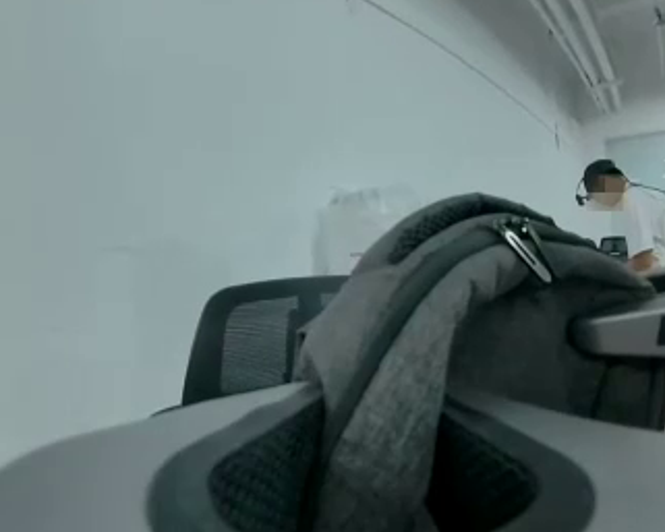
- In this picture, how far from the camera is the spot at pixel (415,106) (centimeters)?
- Estimated at 109.1 cm.
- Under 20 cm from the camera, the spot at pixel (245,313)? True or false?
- False.
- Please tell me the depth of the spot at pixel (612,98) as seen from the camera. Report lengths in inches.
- About 93.4 in from the camera.
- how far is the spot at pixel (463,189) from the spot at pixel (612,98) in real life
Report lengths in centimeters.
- Estimated: 309.3 cm.
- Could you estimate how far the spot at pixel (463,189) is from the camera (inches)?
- 50.9 in from the camera.
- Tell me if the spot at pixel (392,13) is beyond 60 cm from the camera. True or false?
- True.
